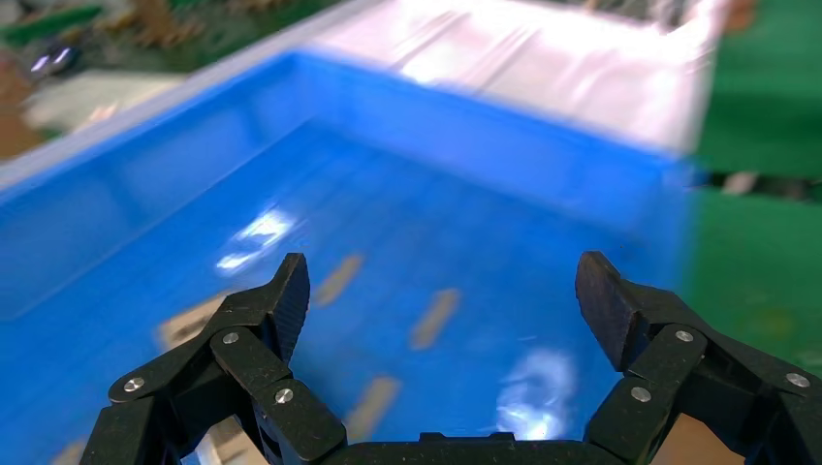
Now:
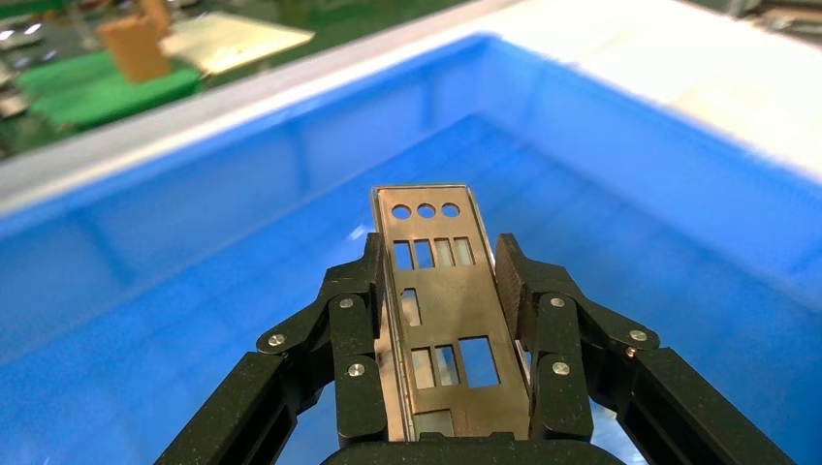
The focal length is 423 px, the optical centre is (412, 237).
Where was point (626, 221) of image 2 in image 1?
[473, 179]
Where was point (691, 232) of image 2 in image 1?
[526, 179]
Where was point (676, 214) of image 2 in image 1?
[511, 166]
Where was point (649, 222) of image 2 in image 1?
[493, 177]
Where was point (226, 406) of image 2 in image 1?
on the gripper
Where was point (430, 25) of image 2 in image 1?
[301, 39]
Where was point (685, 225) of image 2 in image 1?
[520, 173]
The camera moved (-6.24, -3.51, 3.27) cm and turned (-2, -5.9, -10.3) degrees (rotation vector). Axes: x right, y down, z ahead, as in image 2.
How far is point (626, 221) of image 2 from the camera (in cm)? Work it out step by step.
Match in image 1: (473, 179)
Lens distortion: small
Corrected for the turn = (473, 179) rotated by (2, 5.9, 10.3) degrees = (530, 179)
Shift in x = 530 - 626 = -96 px
Pixels from centre = 530 - 412 = 118 px
Depth = (focal length * move right - pixels from centre * move ahead) / shift = (423 * (-6.24) - 118 * 3.27) / (-96) = (-2639.52 - 385.86) / (-96) = -3025.38 / (-96) = 31.5 cm
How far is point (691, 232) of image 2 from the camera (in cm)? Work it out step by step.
Match in image 1: (526, 179)
Lens distortion: small
Corrected for the turn = (526, 179) rotated by (2, 5.9, 10.3) degrees = (585, 188)
Shift in x = 585 - 691 = -106 px
Pixels from centre = 585 - 412 = 173 px
Depth = (focal length * move right - pixels from centre * move ahead) / shift = (423 * (-6.24) - 173 * 3.27) / (-106) = (-2639.52 - 565.71) / (-106) = -3205.23 / (-106) = 30.2 cm
